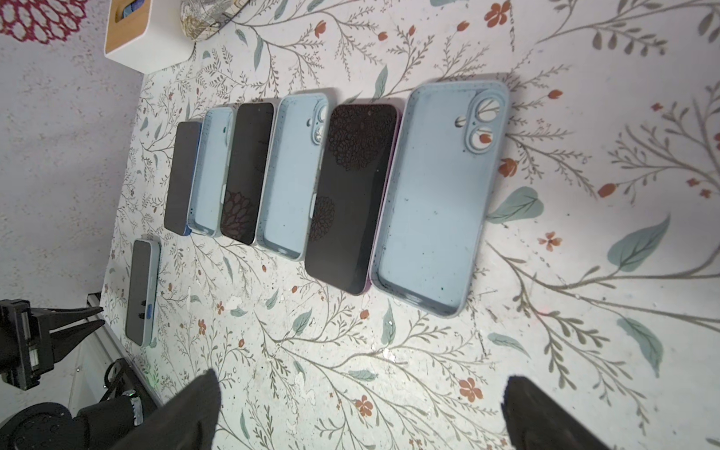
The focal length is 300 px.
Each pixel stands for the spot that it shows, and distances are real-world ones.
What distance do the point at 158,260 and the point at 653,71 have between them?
0.56 meters

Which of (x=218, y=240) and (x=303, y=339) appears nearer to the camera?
(x=303, y=339)

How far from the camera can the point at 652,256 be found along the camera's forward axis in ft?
0.49

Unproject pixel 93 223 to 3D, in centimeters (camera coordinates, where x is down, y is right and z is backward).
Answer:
(-0.4, -53.1, -59.9)

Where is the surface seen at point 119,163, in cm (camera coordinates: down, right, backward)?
(-11.6, -48.7, -60.8)

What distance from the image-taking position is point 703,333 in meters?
0.14

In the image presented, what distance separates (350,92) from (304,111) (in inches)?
2.13

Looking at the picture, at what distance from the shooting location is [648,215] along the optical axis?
0.497 feet

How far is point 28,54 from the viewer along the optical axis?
1.584 feet

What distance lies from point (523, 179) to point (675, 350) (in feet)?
0.35

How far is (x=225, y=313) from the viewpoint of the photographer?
351mm

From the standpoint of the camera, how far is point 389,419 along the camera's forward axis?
225 millimetres

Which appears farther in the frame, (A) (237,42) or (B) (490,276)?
(A) (237,42)

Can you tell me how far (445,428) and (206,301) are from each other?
12.11 inches

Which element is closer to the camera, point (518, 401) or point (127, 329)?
point (518, 401)

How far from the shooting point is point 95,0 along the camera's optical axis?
0.53 meters

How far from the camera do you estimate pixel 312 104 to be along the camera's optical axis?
0.29 m

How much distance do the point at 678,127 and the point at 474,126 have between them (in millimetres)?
101

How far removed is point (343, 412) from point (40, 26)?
0.71m

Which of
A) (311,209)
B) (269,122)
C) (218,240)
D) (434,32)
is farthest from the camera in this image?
(218,240)

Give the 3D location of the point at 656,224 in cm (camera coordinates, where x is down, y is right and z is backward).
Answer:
(0.0, 15.1, -15.0)

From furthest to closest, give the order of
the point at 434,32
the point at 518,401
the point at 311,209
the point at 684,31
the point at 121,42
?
the point at 121,42
the point at 311,209
the point at 434,32
the point at 684,31
the point at 518,401

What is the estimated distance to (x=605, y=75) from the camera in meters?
0.17
